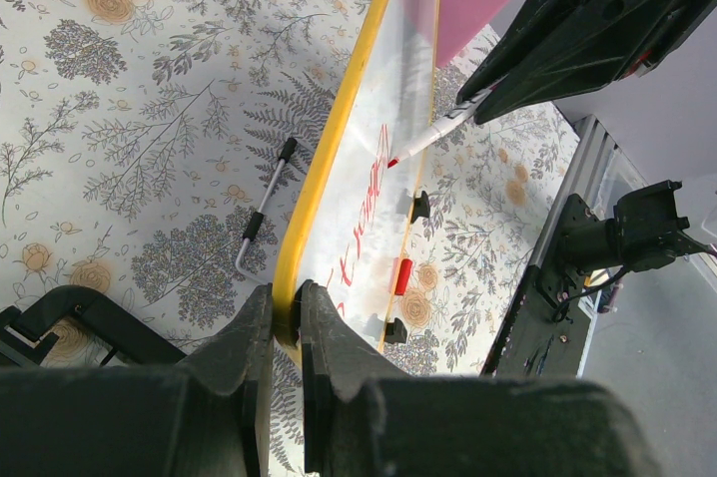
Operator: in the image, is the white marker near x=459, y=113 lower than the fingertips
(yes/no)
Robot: No.
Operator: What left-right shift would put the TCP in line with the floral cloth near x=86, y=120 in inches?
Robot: left by 6.7
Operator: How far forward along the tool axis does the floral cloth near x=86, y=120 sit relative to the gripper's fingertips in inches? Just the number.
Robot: 8.5
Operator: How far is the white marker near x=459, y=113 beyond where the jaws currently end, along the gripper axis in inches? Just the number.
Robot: 5.3
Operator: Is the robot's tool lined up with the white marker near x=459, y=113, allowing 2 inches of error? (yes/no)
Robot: No.
